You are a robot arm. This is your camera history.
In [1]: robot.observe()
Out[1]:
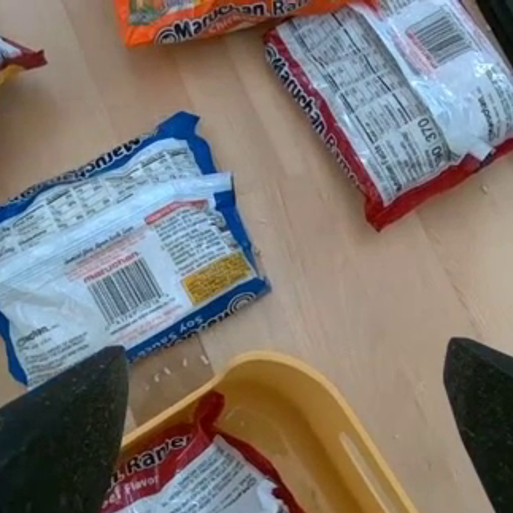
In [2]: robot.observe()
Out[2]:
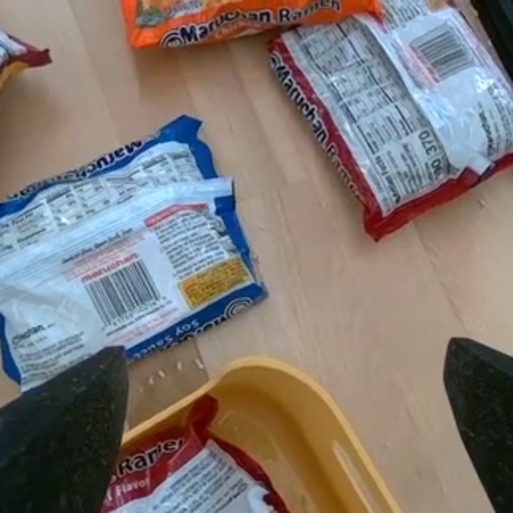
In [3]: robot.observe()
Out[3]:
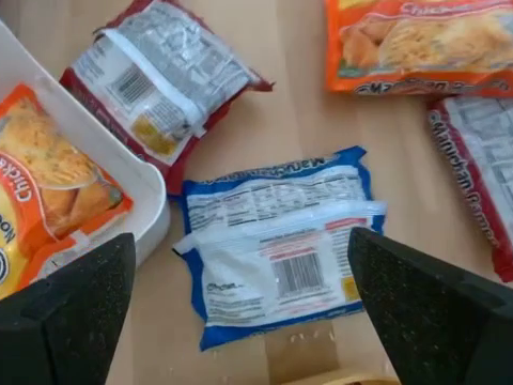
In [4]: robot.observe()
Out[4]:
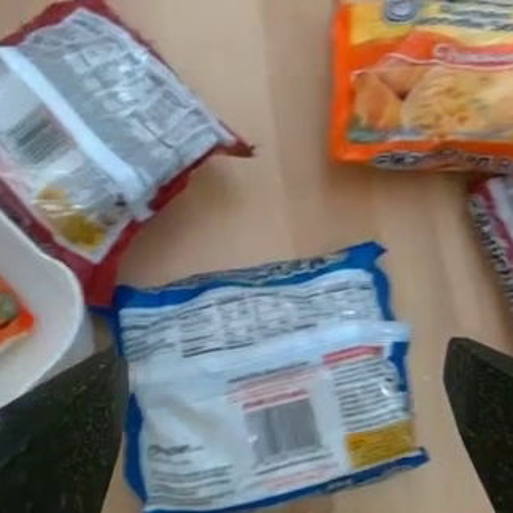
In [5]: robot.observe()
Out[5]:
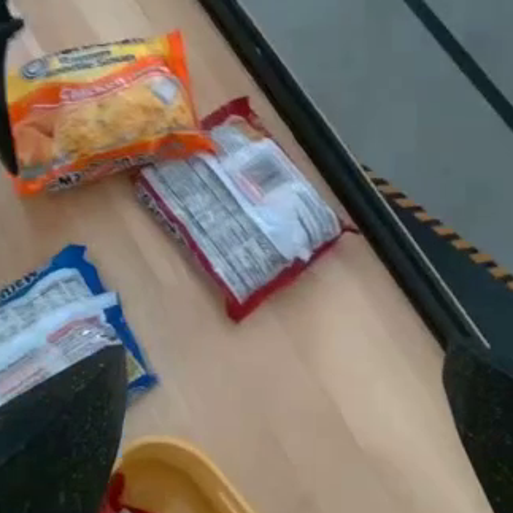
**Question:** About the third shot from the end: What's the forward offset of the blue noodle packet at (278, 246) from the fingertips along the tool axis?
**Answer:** 100 millimetres

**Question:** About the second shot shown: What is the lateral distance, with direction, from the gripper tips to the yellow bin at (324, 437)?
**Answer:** 28 millimetres right

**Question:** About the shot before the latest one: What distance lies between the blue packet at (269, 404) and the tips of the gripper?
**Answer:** 117 millimetres

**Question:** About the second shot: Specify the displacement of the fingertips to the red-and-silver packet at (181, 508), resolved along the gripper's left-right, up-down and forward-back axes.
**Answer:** 33 millimetres left / 109 millimetres down / 74 millimetres forward

